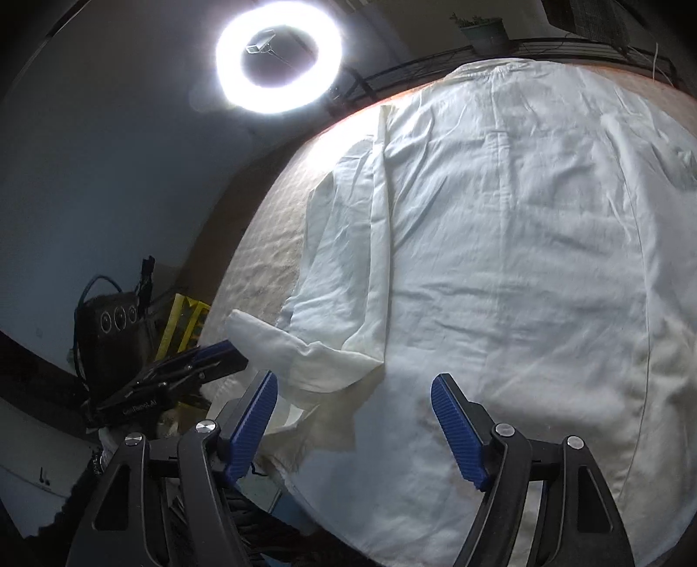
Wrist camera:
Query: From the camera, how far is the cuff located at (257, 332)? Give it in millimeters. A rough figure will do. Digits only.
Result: 181
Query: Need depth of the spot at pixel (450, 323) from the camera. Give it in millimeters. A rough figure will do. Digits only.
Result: 170
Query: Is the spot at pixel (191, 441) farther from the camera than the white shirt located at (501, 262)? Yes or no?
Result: No.
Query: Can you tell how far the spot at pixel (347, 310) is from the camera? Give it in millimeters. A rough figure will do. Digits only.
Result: 236
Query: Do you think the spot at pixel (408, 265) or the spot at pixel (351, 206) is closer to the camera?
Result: spot at pixel (408, 265)
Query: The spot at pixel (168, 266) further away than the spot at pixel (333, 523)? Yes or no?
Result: Yes.
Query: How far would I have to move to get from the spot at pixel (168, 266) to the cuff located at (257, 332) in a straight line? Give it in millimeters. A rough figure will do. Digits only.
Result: 2434
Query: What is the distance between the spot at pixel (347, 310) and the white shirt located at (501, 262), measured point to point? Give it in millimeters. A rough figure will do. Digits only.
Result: 135
